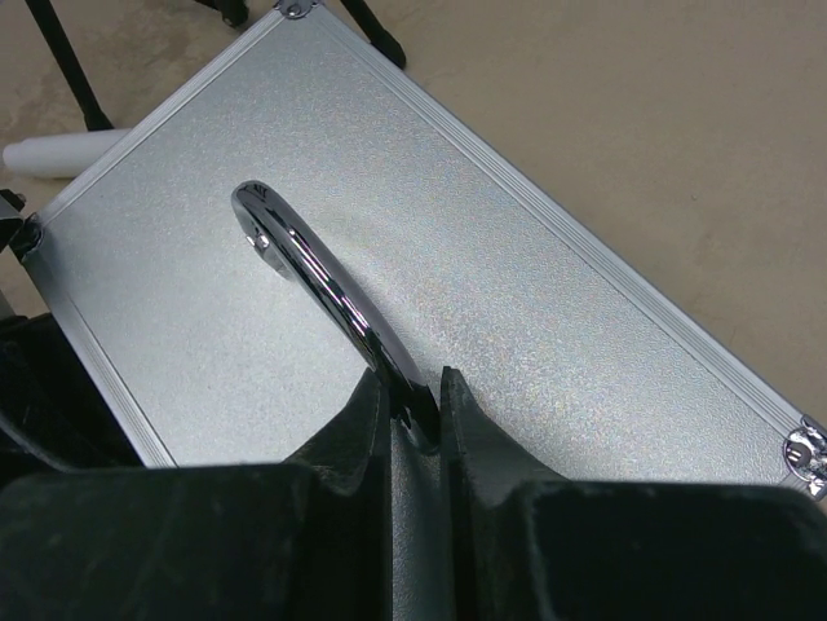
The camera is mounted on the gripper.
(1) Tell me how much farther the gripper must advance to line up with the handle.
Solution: Approx. 14 mm.
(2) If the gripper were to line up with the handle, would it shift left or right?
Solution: Left, no doubt.
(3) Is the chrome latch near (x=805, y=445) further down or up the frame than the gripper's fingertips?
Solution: In the frame, the chrome latch near (x=805, y=445) appears further down.
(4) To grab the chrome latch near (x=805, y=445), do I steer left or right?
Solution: Right, that's it.
